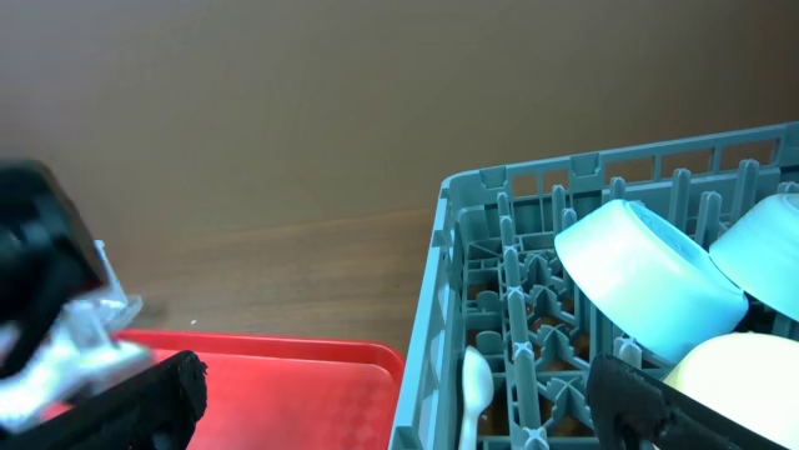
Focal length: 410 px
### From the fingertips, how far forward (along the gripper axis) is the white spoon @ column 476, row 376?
5.3 inches

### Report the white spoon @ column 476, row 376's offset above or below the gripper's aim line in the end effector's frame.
5.4 inches down

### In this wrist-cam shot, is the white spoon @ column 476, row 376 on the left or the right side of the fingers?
Right

